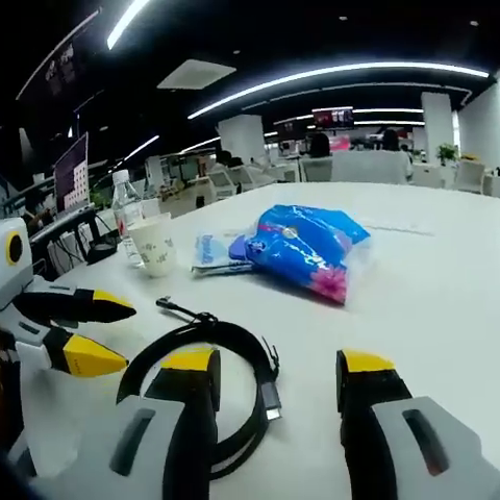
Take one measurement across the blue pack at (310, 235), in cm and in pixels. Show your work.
Actual size ≈ 8.5 cm
Edge pixels: (291, 281), (322, 209)
Apparent size = √((322 - 291)² + (281 - 209)²) = 78 px
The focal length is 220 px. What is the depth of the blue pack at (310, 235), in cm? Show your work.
Distance from the camera = focal length · actual size / apparent size = 220 · 8.5 / 78 = 24.0 cm
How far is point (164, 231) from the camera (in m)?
0.291
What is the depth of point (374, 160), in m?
1.269
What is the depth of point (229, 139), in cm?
493.8
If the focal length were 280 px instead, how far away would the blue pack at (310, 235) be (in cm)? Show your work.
Distance from the camera = focal length · actual size / apparent size = 280 · 8.5 / 78 = 30.5 cm
